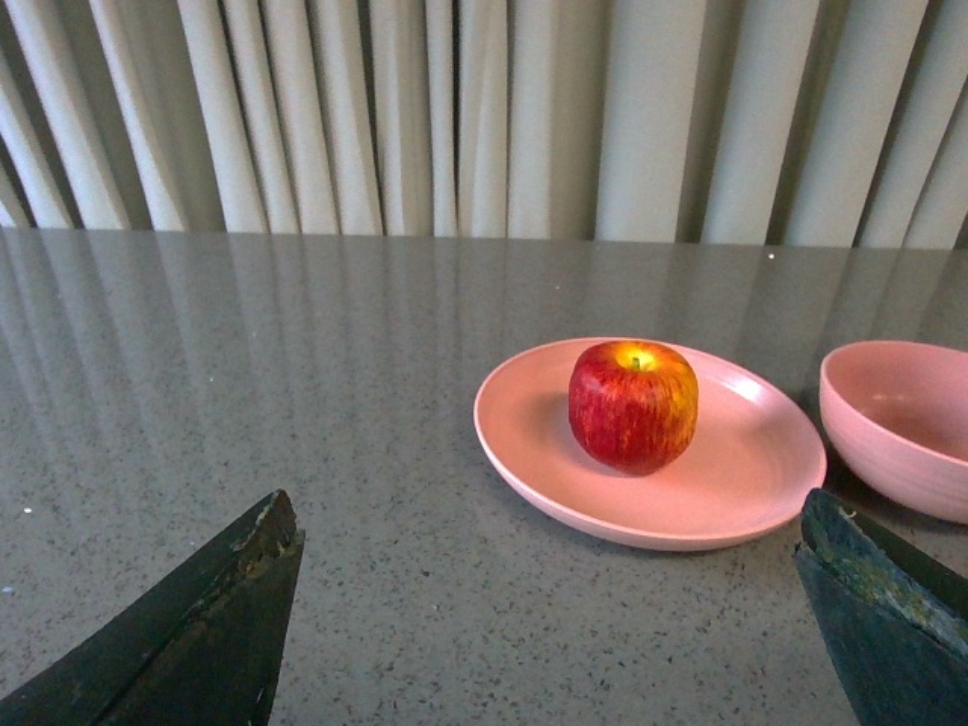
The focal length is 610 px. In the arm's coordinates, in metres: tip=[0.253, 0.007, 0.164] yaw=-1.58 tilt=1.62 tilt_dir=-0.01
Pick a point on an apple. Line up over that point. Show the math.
Apple: pixel (634, 404)
Spot straight below the gripper: below the picture
Error right in the picture ≈ 0.069 m
Error up in the picture ≈ 0.180 m
Picture right, in the arm's axes = (cos(yaw), sin(yaw)) = (cos(-1.58), sin(-1.58)) = (-0.009, -1.000)
Picture up, in the arm's axes = (-sin(yaw), cos(yaw)) = (1.000, -0.009)
Move = error right × picture right + error up × picture up = 0.069 × (-0.009, -1.000) + 0.180 × (1.000, -0.009) = (0.179, -0.071) m
New position = tip + move = (0.253, 0.007) + (0.179, -0.071) = (0.432, -0.064) m
Length of the move = √(0.179² + (-0.071)²) = 0.193 m
Lined up already (within 0.02 m)? 0.193 ≥ 0.02, so no
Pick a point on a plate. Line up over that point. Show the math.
Plate: pixel (666, 507)
Spot straight below the gripper: below the picture
Error right in the picture ≈ 0.091 m
Error up in the picture ≈ 0.167 m
Picture right, in the arm's axes = (cos(yaw), sin(yaw)) = (cos(-1.58), sin(-1.58)) = (-0.009, -1.000)
Picture up, in the arm's axes = (-sin(yaw), cos(yaw)) = (1.000, -0.009)
Move = error right × picture right + error up × picture up = 0.091 × (-0.009, -1.000) + 0.167 × (1.000, -0.009) = (0.166, -0.093) m
New position = tip + move = (0.253, 0.007) + (0.166, -0.093) = (0.419, -0.086) m
Length of the move = √(0.166² + (-0.093)²) = 0.190 m
Lined up already (within 0.02 m)? 0.190 ≥ 0.02, so no
